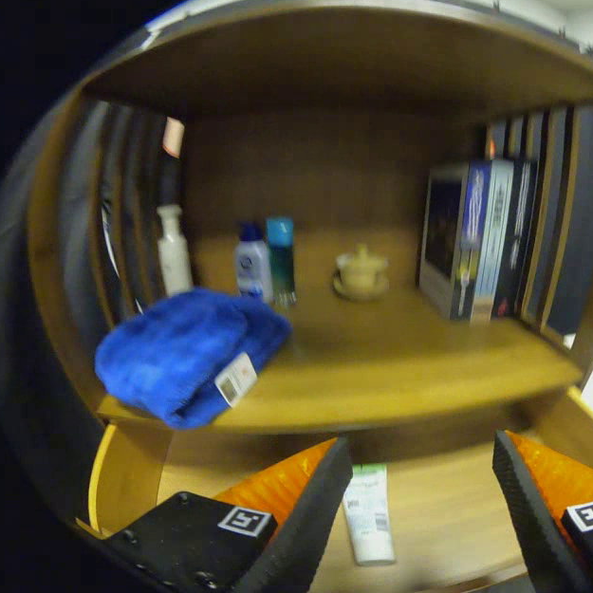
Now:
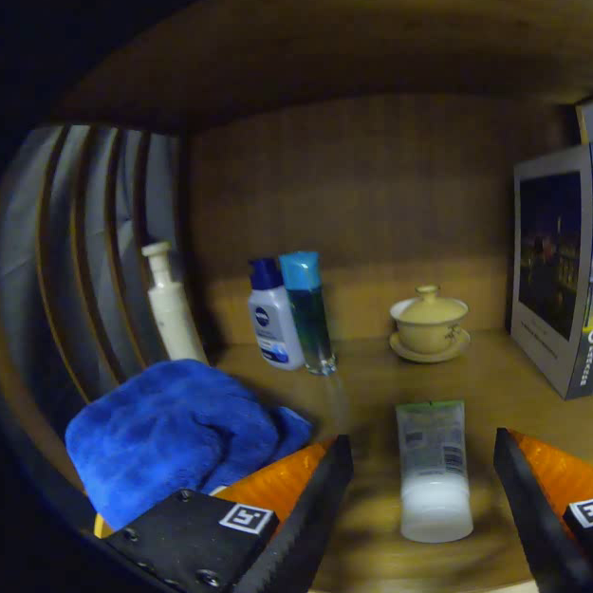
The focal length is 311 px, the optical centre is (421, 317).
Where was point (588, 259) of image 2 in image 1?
[460, 235]
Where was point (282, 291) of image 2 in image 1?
[263, 243]
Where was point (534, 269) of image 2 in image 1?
[434, 240]
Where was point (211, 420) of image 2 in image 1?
[245, 309]
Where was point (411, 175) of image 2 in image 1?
[357, 169]
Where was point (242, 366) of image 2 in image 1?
hidden
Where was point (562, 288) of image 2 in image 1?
[448, 252]
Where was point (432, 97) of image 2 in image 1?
[382, 112]
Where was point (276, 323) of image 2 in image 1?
[257, 267]
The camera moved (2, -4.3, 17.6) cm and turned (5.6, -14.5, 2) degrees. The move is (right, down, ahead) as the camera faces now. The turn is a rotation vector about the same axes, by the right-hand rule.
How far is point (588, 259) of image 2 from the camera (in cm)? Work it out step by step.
Same point in image 1: (460, 235)
Lens distortion: too large to triangulate
Depth ≈ 21.5 cm
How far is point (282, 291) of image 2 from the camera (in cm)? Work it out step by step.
Same point in image 1: (263, 243)
Lens distortion: too large to triangulate
Depth ≈ 33.0 cm
